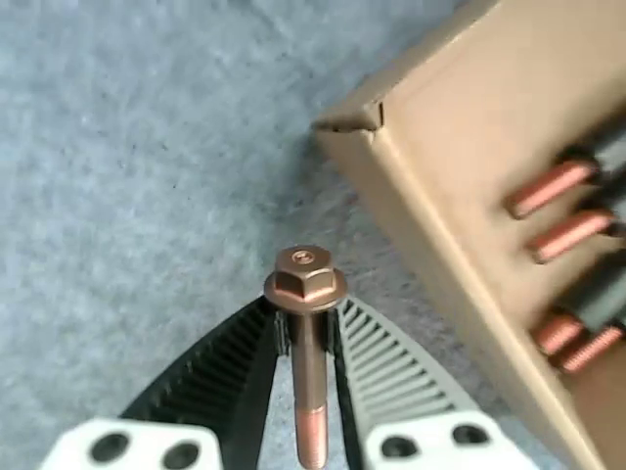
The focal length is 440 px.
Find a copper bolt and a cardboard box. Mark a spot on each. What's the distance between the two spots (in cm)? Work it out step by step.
Copper bolt: pixel (570, 173), depth ≈ 15.4 cm
Cardboard box: pixel (472, 113), depth ≈ 15.2 cm
Offset across the image ≈ 4.0 cm
Depth offset = 15.4 - 15.2 = 0.2 cm
Total distance = √(offset across the image² + depth offset²) = √(4.0² + 0.2²) = 4.0 cm
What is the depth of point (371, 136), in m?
0.10
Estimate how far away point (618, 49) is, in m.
0.16
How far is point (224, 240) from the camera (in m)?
0.15
